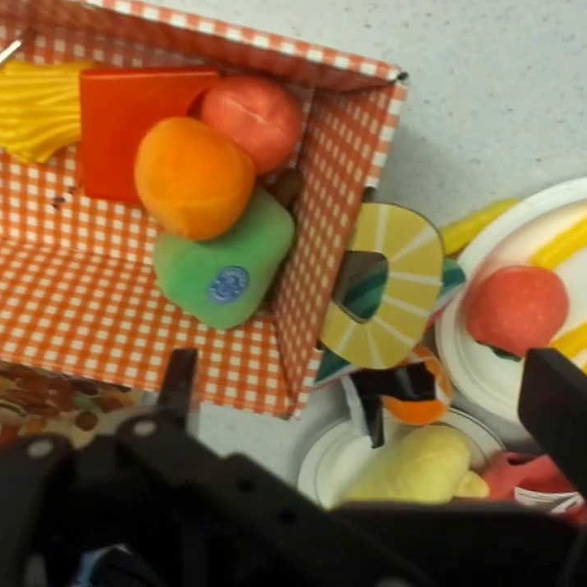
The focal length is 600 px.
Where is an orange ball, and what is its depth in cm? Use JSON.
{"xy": [195, 169], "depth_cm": 26.5}
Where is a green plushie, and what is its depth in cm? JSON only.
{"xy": [214, 271], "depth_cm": 31.0}
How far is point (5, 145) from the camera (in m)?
0.324
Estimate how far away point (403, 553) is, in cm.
8.5
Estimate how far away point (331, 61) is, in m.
0.230
